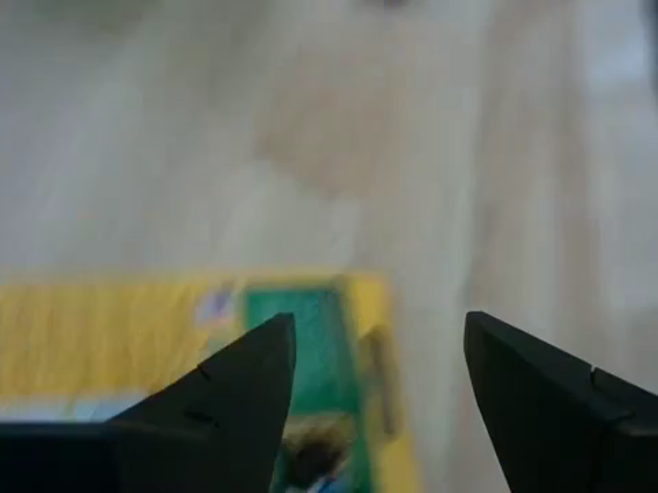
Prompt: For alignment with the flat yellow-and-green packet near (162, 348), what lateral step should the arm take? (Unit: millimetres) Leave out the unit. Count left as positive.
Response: 55

